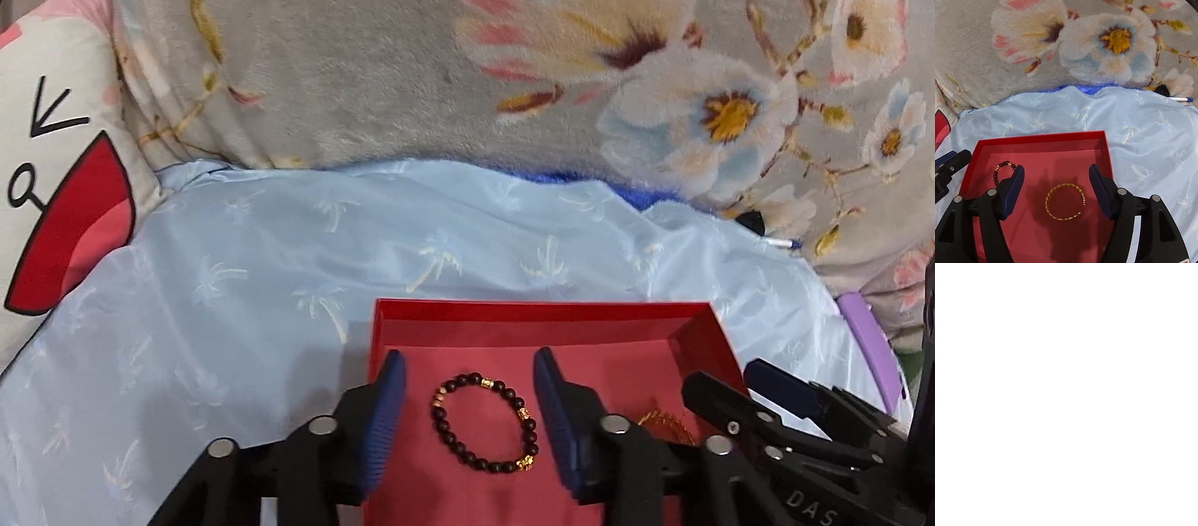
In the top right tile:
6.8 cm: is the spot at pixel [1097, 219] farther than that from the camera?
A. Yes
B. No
A
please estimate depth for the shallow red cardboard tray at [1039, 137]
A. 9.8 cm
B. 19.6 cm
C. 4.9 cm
B
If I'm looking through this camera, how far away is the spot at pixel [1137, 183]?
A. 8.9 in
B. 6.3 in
B
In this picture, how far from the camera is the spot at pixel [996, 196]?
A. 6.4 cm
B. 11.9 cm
A
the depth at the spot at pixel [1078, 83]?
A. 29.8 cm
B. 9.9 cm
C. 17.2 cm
A
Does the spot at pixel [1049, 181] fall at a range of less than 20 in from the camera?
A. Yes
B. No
A
